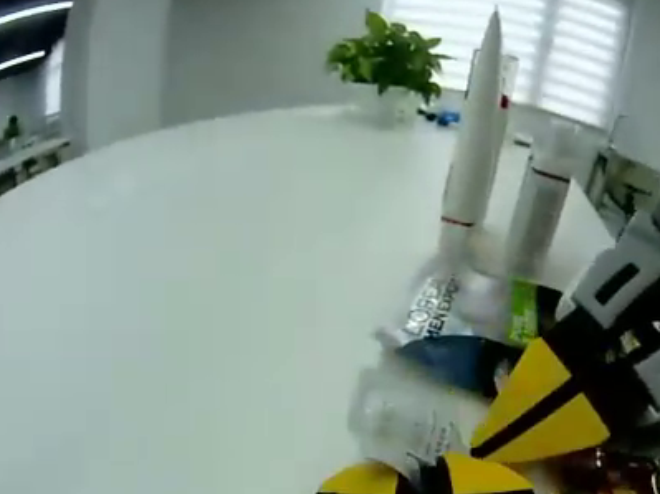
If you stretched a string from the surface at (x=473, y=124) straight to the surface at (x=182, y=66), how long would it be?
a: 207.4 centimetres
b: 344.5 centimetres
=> b: 344.5 centimetres
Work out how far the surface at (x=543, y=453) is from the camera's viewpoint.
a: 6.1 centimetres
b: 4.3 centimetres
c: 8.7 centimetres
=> c: 8.7 centimetres
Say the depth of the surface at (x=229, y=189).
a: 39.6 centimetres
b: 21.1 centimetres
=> a: 39.6 centimetres
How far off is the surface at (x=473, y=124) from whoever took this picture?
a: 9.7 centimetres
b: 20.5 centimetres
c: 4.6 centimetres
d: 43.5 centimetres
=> b: 20.5 centimetres
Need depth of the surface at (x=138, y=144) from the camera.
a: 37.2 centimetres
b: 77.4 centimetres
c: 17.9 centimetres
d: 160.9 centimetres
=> b: 77.4 centimetres
